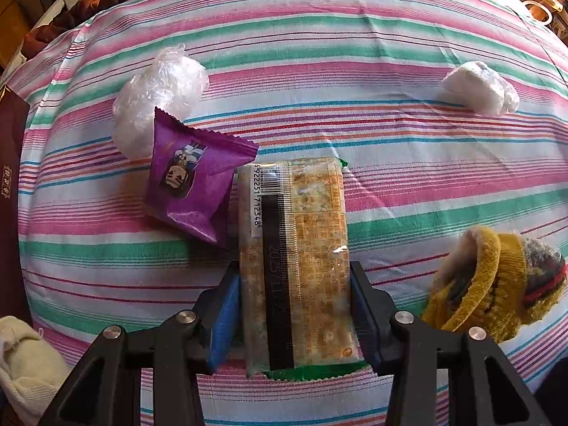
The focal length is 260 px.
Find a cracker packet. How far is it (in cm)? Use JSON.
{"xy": [294, 253], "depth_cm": 10.6}
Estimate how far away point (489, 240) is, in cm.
8.3
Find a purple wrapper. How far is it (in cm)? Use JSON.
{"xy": [193, 164], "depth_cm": 10.2}
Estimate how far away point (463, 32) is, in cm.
18.7
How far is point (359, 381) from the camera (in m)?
0.102
